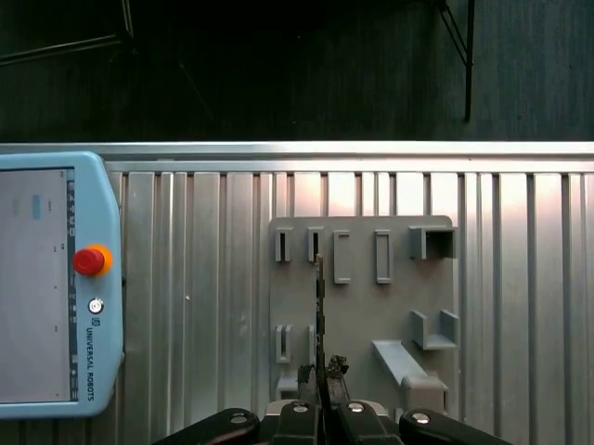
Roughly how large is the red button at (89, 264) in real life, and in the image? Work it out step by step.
True size ≈ 2.7 cm
Endpoints: (89, 248), (89, 274)
Size in pixels = 274 − 248 = 26 px
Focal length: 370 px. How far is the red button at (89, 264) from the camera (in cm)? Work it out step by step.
Depth = focal length × true size ÷ size in pixels = 370 × 2.7 ÷ 26 = 38.4 cm
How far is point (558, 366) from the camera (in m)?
0.413
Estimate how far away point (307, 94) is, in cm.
126.5
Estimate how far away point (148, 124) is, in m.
1.286
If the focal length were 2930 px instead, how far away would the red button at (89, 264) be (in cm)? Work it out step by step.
Depth = focal length × true size ÷ size in pixels = 2930 × 2.7 ÷ 26 = 304.3 cm
